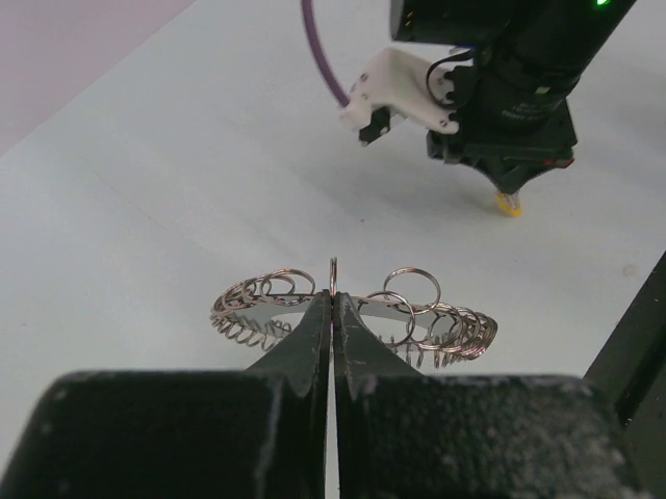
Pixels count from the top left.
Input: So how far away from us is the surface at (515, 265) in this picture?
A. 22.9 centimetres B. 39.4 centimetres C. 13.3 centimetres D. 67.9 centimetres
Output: B
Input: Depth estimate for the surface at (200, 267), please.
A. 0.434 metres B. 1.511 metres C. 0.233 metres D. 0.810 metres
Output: A
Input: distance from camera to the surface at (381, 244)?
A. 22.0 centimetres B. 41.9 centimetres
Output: B
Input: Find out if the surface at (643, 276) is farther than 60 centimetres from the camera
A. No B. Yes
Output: A
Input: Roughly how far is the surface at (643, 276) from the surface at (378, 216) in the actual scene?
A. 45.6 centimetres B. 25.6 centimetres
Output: B
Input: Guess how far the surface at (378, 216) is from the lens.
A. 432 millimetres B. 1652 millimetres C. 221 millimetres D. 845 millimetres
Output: A
